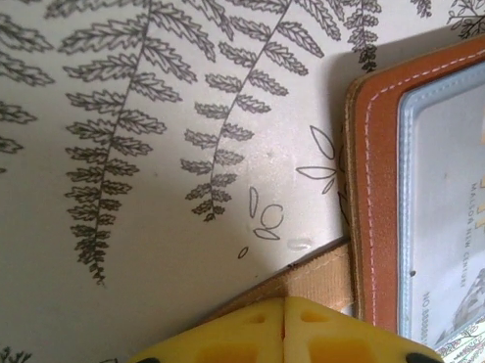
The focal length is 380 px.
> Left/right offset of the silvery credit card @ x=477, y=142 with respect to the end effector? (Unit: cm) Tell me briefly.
4.9 cm right or so.
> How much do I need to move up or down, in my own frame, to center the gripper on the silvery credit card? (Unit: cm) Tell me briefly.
A correction of 3.8 cm up.
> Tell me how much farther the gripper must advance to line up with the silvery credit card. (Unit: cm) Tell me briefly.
2.0 cm forward.
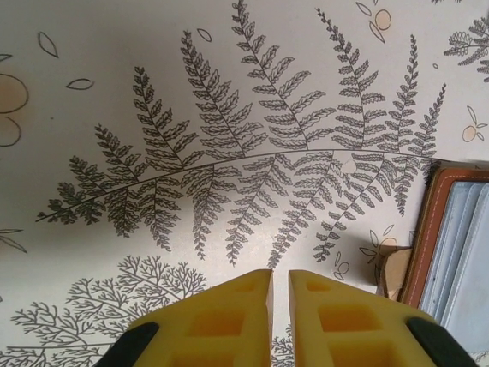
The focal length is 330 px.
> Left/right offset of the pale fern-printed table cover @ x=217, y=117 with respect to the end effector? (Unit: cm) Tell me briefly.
2.2 cm left or so.
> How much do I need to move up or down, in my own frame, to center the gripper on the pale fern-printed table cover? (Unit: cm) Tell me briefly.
A correction of 3.6 cm up.
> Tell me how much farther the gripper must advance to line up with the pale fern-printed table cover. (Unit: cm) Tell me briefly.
3.8 cm forward.
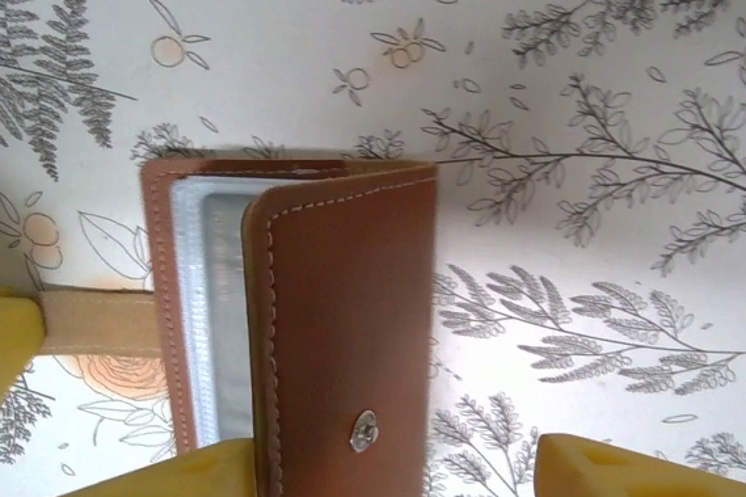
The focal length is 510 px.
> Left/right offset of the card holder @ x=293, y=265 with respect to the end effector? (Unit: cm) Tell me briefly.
1.8 cm left or so.
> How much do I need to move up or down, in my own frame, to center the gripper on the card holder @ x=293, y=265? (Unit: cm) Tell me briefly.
A correction of 3.5 cm up.
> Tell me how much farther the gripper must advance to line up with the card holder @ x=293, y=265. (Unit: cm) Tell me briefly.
1.0 cm forward.
